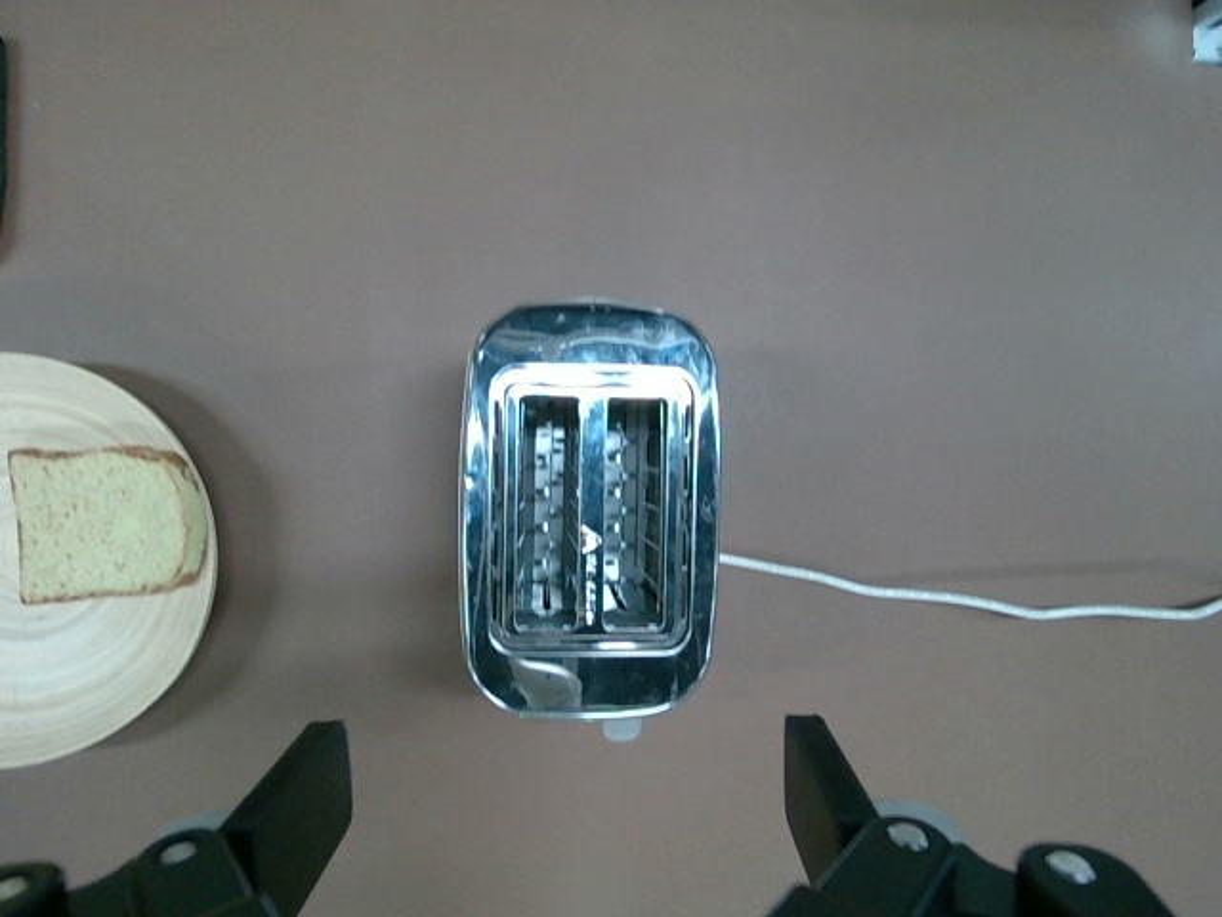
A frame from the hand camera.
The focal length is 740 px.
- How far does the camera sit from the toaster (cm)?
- 44cm.
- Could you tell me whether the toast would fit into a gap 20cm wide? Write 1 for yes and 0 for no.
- 1
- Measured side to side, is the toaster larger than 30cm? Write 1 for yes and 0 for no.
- 0
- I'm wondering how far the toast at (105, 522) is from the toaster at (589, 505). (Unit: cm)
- 38cm.
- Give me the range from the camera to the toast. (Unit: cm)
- 54cm.
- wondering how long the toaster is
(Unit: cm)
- 24cm.
